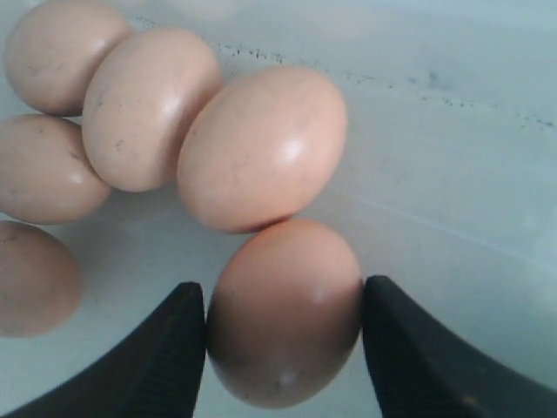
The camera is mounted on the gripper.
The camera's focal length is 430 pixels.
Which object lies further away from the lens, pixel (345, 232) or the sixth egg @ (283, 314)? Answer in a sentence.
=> Of the two, pixel (345, 232) and the sixth egg @ (283, 314), the farther is pixel (345, 232).
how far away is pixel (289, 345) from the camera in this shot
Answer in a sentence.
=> The distance between the lens and pixel (289, 345) is 10.0 cm.
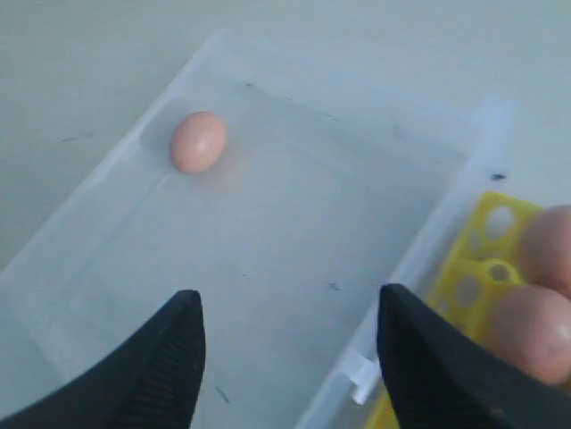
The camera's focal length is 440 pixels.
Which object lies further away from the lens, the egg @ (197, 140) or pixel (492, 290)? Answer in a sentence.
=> Of the two, the egg @ (197, 140) and pixel (492, 290), the farther is the egg @ (197, 140).
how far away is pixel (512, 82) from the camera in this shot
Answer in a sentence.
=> The distance between the lens and pixel (512, 82) is 33.3 cm.
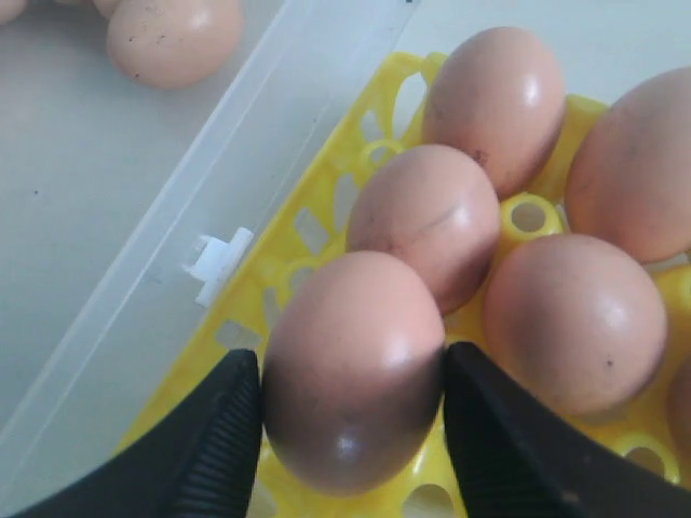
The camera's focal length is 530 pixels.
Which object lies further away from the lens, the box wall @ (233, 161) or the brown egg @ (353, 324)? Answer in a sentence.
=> Of the two, the box wall @ (233, 161) and the brown egg @ (353, 324), the farther is the box wall.
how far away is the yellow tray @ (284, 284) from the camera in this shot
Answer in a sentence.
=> The distance between the lens and the yellow tray @ (284, 284) is 15.9 cm.
